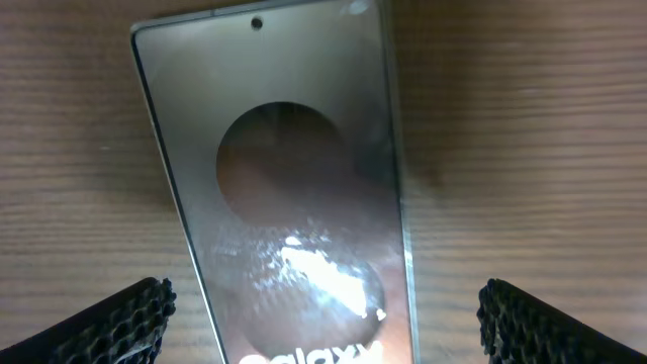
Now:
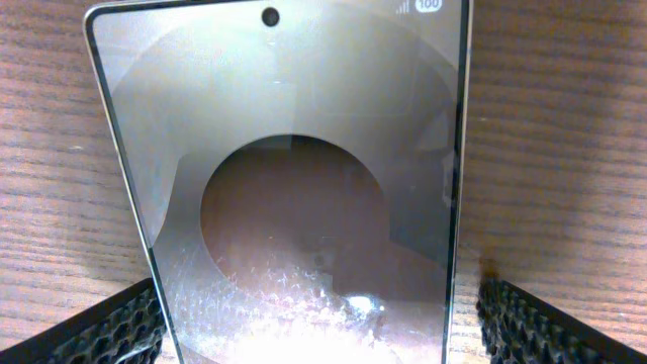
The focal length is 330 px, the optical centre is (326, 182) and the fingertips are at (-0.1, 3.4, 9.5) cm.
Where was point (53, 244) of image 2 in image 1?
[90, 227]
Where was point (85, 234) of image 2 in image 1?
[116, 215]
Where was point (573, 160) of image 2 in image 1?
[461, 100]
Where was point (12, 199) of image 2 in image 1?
[58, 196]
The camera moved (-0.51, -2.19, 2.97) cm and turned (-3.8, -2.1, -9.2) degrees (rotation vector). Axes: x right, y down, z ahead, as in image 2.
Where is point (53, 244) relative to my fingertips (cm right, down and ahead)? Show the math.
Match in image 1: (90, 227)
Lens distortion: small
Corrected for the turn = (90, 227) rotated by (3.8, 2.1, 9.2) degrees = (106, 168)
Parallax in y = 168 − 244 = -76 px
Pixels from centre = 168 − 182 = -14 px
Depth = (focal length × move down − pixels from centre × move ahead) / parallax = (330 × (-2.19) − (-14) × 2.97) / (-76) = (-722.7 − (-41.58)) / (-76) = -681.12 / (-76) = 9.0 cm
Right of the camera = (x − centre x) × depth / focal length = (53 − 326) × 9.0 / 330 = -7.4 cm
Down from the camera = (y − centre y) × depth / focal length = (244 − 182) × 9.0 / 330 = 1.7 cm
Offset = (right, down, depth) − fingertips = (-7.4, 1.7, 9.0) − (-0.1, 3.4, 9.5) = (-7.3, -1.7, -0.5) cm
Between the fingers? no
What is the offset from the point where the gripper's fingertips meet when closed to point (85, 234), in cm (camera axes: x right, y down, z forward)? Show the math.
Match in image 1: (116, 215)
Lens distortion: small
Corrected for the turn = (116, 215) rotated by (3.8, 2.1, 9.2) degrees = (132, 160)
Parallax in y = 160 − 234 = -74 px
Pixels from centre = 160 − 182 = -22 px
Depth = (focal length × move down − pixels from centre × move ahead) / parallax = (330 × (-2.19) − (-22) × 2.97) / (-74) = (-722.7 − (-65.34)) / (-74) = -657.36 / (-74) = 8.9 cm
Right of the camera = (x − centre x) × depth / focal length = (85 − 326) × 8.9 / 330 = -6.5 cm
Down from the camera = (y − centre y) × depth / focal length = (234 − 182) × 8.9 / 330 = 1.4 cm
Offset = (right, down, depth) − fingertips = (-6.5, 1.4, 8.9) − (-0.1, 3.4, 9.5) = (-6.4, -2.0, -0.6) cm
Between the fingers? no
